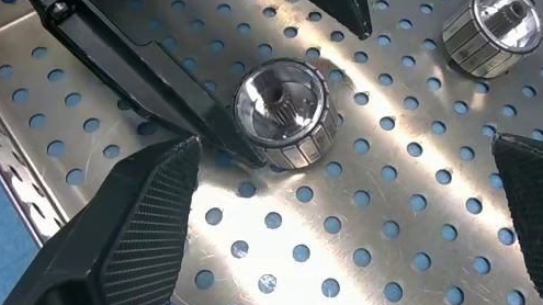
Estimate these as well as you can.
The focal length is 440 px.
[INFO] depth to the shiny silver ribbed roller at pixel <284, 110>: 16cm.
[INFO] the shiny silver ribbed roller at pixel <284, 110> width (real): 3cm.
